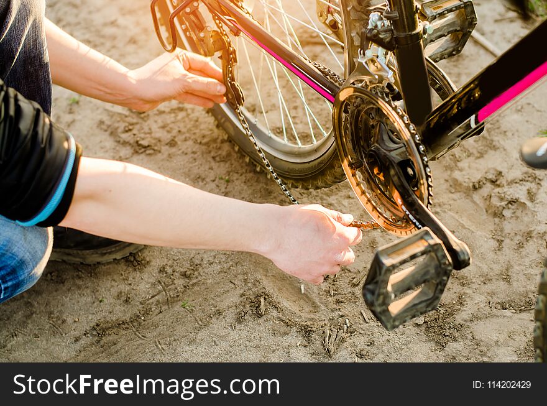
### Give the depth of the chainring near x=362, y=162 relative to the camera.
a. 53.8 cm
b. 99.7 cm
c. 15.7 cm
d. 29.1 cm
b. 99.7 cm

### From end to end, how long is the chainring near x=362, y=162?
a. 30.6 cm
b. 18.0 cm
b. 18.0 cm

